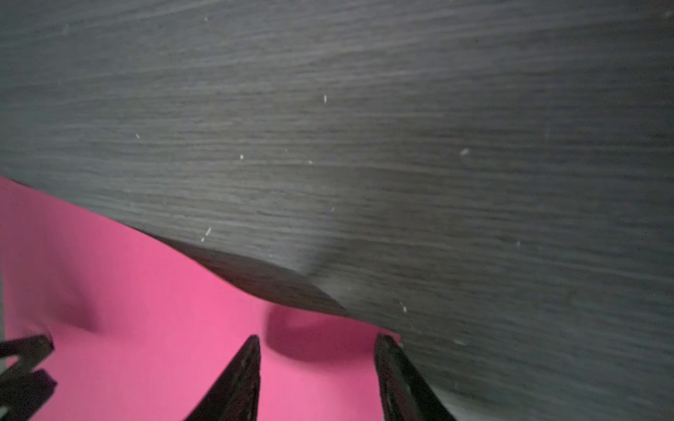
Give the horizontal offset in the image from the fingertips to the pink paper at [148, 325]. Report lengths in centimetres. 10.0 centimetres left.
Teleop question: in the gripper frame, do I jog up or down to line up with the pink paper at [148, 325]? Down.
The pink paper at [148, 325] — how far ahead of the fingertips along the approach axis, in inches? Approx. 1.1 inches.
